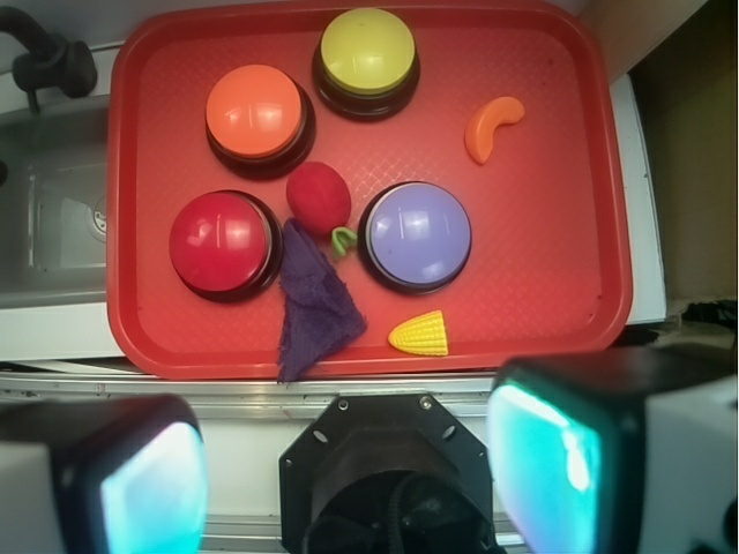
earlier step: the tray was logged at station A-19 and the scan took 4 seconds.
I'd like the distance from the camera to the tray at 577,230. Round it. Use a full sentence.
Seen from the camera, the tray at 577,230 lies at a depth of 31 cm.
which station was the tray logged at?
the tray was logged at station A-19.
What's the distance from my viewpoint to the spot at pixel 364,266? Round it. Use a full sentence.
The photo places the spot at pixel 364,266 at a depth of 30 cm.
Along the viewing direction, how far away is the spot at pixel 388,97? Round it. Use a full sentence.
The spot at pixel 388,97 lies at roughly 29 cm from the camera.
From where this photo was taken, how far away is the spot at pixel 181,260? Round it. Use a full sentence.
The z-distance from the camera to the spot at pixel 181,260 is 28 cm.
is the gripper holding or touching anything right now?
no, the gripper looks empty and isn't touching anything.
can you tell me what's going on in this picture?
a robot gripper is over a counter next to a sink, facing a tray with some colorful round buttons, toy food pieces and a cloth on it.
